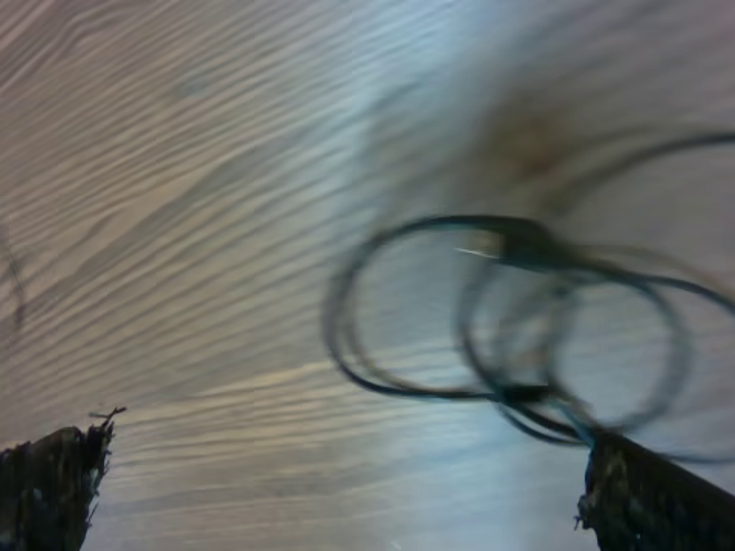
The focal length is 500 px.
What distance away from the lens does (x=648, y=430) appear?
257 millimetres

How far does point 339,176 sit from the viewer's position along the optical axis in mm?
239

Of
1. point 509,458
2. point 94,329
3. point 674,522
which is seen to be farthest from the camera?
point 94,329

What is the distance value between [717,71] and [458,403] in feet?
0.62

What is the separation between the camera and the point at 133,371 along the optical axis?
31.3 cm

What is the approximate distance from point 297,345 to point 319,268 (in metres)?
0.05

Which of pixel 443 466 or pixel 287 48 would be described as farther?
pixel 443 466

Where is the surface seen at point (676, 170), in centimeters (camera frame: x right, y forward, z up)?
(12.8, 21.0, 4.4)

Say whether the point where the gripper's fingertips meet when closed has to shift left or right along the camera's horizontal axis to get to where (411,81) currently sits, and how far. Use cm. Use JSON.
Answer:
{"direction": "right", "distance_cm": 2.3}

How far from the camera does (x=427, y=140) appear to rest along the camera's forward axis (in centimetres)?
22.5

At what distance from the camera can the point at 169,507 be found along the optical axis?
1.170ft

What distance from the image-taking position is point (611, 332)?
241mm

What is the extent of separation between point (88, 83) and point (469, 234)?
0.680ft

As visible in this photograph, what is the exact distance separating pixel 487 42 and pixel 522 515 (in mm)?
255

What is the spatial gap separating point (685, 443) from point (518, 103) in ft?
0.62

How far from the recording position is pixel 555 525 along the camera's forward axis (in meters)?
0.29

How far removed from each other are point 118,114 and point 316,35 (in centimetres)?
11.3

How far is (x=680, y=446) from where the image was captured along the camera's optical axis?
256 millimetres

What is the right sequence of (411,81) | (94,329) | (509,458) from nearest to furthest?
(411,81) < (509,458) < (94,329)

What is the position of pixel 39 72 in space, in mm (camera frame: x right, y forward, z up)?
(-171, 250, 106)

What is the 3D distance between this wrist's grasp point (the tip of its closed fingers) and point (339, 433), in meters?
0.21

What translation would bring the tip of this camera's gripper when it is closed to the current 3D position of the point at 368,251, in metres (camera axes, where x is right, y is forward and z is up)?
(0.004, 0.155, 0.046)

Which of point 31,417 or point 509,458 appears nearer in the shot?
point 509,458

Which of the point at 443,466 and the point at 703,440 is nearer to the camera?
the point at 703,440

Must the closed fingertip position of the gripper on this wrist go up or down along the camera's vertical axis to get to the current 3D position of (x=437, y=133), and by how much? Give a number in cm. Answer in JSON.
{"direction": "up", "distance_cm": 9.8}

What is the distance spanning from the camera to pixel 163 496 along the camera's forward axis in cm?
35.3

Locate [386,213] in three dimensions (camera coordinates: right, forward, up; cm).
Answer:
(0.9, 24.1, 3.0)
